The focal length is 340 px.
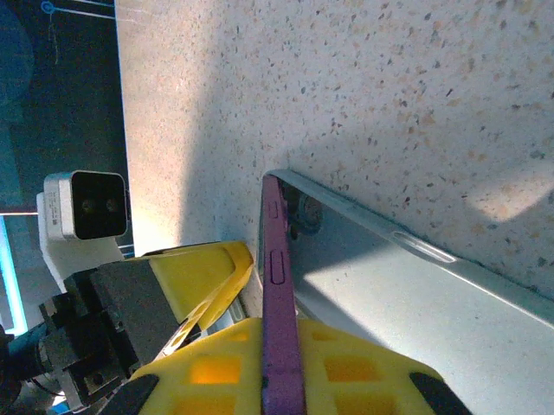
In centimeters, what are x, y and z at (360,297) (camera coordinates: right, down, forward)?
(3.3, 3.5, 13.8)

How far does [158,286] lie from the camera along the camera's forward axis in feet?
0.55

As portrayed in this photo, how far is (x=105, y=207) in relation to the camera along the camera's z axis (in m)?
0.21

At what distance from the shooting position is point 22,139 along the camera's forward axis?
578mm

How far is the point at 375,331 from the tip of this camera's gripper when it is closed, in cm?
5.7

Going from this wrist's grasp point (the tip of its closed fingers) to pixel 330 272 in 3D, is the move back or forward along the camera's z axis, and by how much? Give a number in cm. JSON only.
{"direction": "forward", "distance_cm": 5.8}

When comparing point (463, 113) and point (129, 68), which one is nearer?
point (463, 113)

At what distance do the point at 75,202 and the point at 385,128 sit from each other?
0.17 metres

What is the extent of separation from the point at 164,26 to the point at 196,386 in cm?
35.7

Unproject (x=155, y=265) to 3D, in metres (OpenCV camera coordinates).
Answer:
(-0.061, 0.027, 0.167)

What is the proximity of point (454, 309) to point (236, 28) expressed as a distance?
0.20 m

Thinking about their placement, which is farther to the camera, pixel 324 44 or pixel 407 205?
pixel 324 44

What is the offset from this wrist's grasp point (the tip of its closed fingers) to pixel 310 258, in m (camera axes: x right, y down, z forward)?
(0.014, -0.012, 0.068)

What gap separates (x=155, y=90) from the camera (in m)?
0.39

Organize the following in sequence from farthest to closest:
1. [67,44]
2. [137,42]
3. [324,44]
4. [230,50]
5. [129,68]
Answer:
[67,44], [129,68], [137,42], [230,50], [324,44]

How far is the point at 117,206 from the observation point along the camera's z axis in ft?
0.73

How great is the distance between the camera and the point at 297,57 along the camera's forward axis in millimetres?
164

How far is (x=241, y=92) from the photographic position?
217 millimetres

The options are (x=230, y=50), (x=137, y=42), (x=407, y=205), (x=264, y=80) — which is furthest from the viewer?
(x=137, y=42)

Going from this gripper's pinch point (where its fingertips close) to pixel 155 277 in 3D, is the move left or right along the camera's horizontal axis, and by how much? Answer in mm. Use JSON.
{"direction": "left", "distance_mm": 62}

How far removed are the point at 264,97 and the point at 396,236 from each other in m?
0.12

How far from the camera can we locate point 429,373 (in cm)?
6.3

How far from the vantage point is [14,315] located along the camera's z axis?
0.65 m

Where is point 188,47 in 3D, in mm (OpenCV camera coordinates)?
(-76, -139, 285)

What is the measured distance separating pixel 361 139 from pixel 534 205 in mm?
65
